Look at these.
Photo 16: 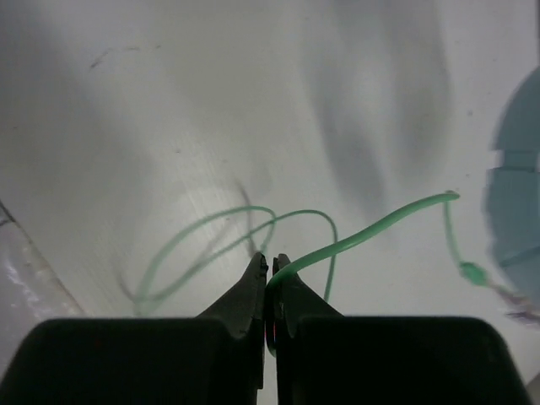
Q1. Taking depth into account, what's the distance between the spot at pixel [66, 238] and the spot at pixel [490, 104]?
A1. 56.1 cm

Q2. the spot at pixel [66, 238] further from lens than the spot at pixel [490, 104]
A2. nope

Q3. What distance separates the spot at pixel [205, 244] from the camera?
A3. 34.7 cm

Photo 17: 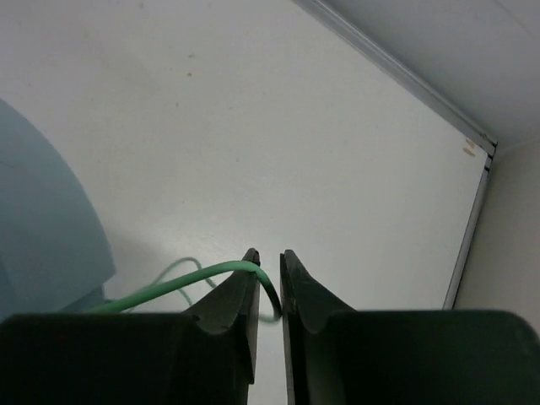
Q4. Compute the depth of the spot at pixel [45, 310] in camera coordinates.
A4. 35.9 cm

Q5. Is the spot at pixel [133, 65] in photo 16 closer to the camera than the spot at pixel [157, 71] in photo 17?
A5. yep

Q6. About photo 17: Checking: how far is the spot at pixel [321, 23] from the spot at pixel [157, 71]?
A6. 27.9 cm

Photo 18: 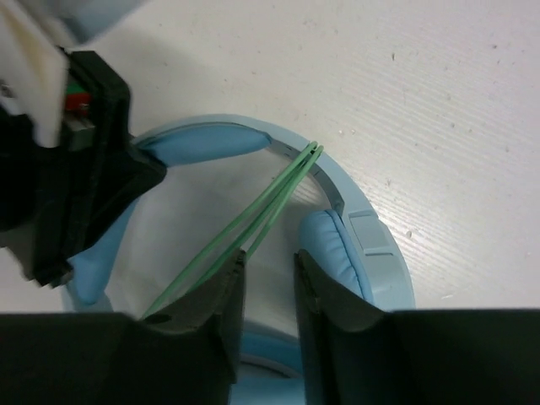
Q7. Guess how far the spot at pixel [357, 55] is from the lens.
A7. 23.8 cm

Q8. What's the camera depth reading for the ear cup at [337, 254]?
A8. 16.9 cm

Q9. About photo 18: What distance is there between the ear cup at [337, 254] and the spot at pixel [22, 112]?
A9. 13.8 cm

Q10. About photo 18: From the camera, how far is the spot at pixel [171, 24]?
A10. 23.9 cm

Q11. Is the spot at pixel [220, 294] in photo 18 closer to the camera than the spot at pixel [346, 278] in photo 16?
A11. yep

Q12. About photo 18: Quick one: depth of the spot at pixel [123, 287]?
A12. 24.8 cm

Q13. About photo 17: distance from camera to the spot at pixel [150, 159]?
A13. 41.8 cm

